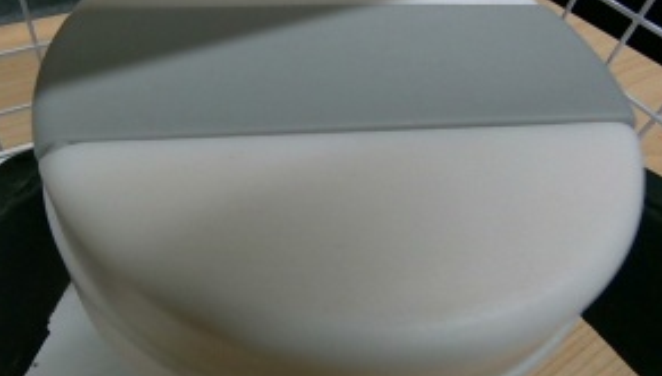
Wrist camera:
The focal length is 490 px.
Query: I'm checking: the round white vessel at pixel [338, 234] further than 1.7 inches from the camera? Answer yes or no.
Result: Yes.
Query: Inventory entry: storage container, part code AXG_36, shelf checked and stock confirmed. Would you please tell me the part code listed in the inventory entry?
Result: AXG_36
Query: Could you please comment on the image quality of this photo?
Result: The photo is dim and somewhat soft, with a shadow at the upper left.
Query: 4 inches — is the spot at [384, 78] closer than that to the camera? Answer yes or no.
Result: Yes.
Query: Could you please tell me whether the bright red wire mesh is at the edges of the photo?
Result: The mesh is white, not red.
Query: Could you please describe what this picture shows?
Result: A close-up of a rounded white object with a grey section across its top, with white wire mesh, dark shapes and a wood-grain surface around it.
